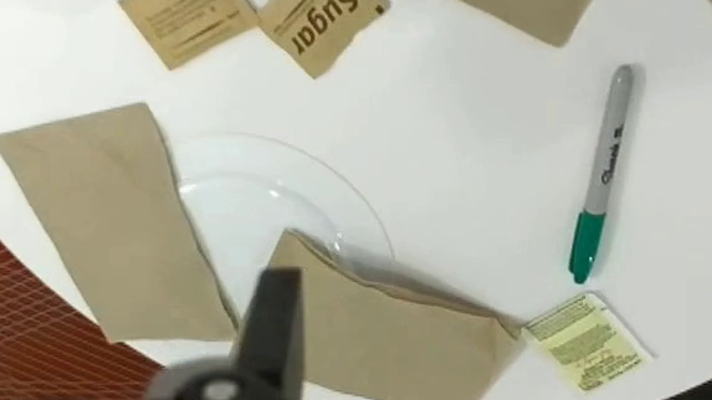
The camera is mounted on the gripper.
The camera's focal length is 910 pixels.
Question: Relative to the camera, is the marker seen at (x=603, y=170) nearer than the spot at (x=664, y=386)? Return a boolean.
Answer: true

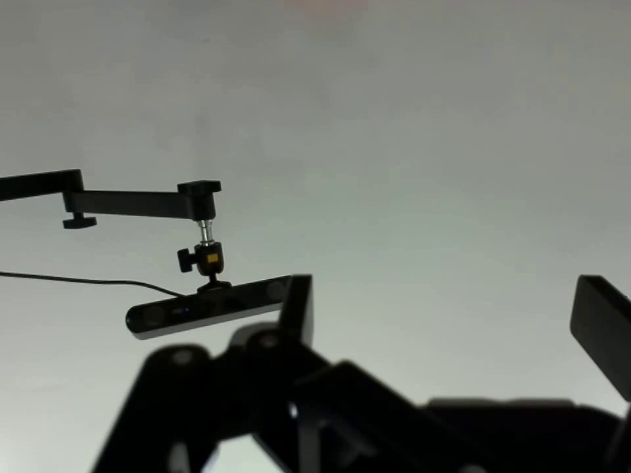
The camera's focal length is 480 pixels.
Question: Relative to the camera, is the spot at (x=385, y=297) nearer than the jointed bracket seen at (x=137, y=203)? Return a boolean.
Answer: false

